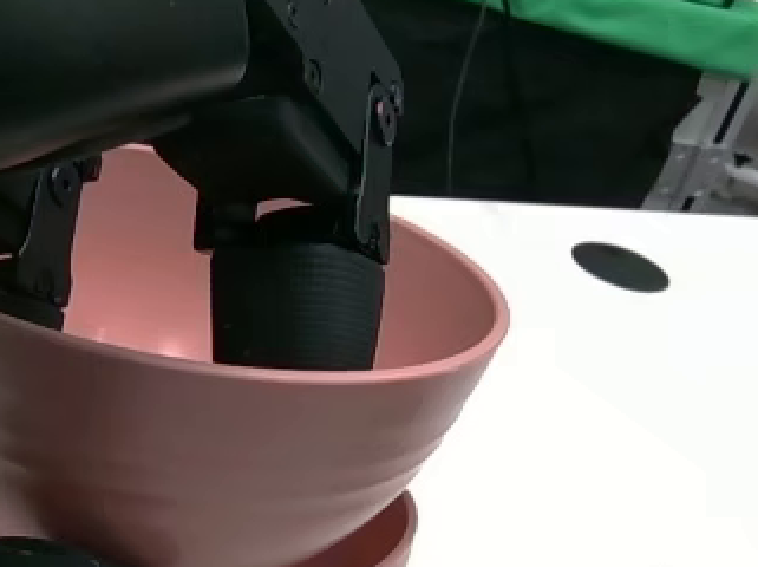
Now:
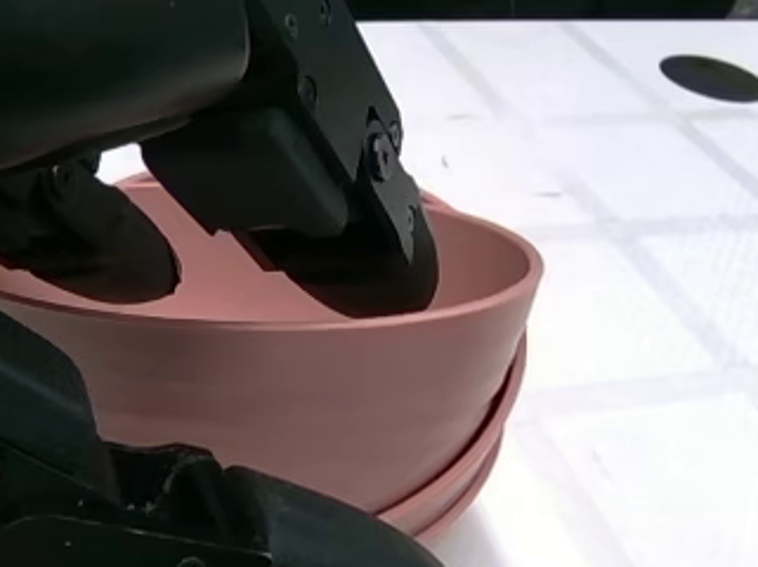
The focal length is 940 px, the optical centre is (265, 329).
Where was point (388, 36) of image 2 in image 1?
hidden
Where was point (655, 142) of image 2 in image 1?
[564, 329]
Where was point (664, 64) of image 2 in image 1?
[576, 250]
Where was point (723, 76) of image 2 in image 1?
[629, 265]
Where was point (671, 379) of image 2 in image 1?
out of view
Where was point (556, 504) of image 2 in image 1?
out of view
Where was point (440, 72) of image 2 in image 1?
hidden
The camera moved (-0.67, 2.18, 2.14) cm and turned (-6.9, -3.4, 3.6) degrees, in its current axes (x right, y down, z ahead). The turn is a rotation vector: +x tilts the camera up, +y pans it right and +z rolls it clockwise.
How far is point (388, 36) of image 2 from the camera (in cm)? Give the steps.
Match in image 1: hidden, so can't triangulate
Depth by eye ≈ 52.6 cm
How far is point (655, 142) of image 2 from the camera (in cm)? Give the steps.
Match in image 1: (564, 329)
Lens distortion: small
With the camera's turn undone = (564, 329) rotated by (6.9, 3.4, -3.6) degrees = (625, 193)
Disparity in y = 193 - 142 = 51 px
Pixels from centre = 193 - 329 = -136 px
Depth = (focal length * move down - pixels from centre * move ahead) / disparity = (940 * 2.18 - (-136) * 2.14) / 51 = (2049.2 - (-291.04)) / 51 = 2340.24 / 51 = 45.9 cm
